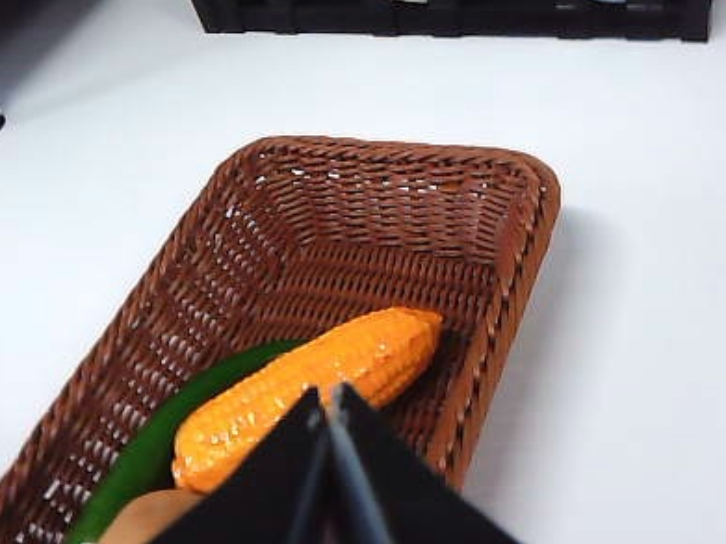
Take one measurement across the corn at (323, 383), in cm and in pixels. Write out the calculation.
Actual span ~ 13.3 cm
Endpoints: (174, 457), (441, 326)
Span in pixels = sqrt((441 - 174)**2 + (457 - 326)**2) = 297 px
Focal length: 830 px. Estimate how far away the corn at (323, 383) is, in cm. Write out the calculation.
Depth = focal length * actual span / span in pixels = 830 * 13.3 / 297 = 37.2 cm
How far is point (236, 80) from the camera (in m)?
0.66
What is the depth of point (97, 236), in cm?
56.8
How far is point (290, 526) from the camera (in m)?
0.09
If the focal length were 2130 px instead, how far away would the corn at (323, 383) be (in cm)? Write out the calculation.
Depth = focal length * actual span / span in pixels = 2130 * 13.3 / 297 = 95.4 cm
